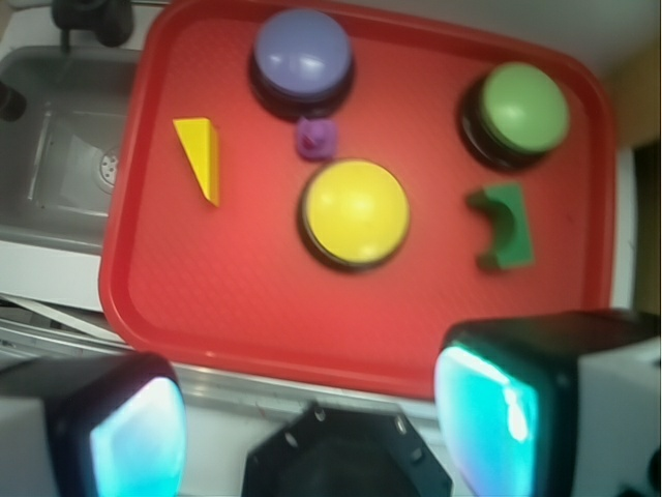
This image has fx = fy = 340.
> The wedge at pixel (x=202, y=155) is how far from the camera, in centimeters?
Maybe 24.1 cm.
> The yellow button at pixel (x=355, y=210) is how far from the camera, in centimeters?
Maybe 24.2 cm.
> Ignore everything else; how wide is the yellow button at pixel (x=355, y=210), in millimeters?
Just about 76 mm.
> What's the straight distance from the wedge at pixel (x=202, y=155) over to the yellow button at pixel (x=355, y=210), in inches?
I'd say 4.6 in.
